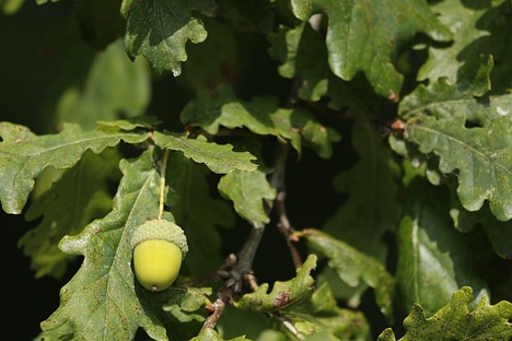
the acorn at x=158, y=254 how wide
1.8 centimeters
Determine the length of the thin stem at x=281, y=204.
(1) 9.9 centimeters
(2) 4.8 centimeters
(2)
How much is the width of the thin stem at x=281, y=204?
0.4 centimeters
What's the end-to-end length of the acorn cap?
1.8 centimeters
